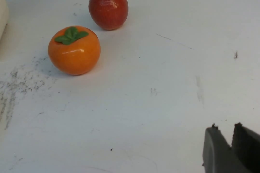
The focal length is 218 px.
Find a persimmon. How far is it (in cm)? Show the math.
Pixel: (74, 50)
Edges: (52, 38), (97, 61)
Apparent size = √((97 - 52)² + (61 - 38)²) = 51 px
Physical size ≈ 8.0 cm
Depth = focal length × physical size / apparent size = 218 × 8.0 / 51 = 34.2 cm
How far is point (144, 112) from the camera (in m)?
0.292
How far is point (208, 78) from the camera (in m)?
0.328
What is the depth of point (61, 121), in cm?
29.8
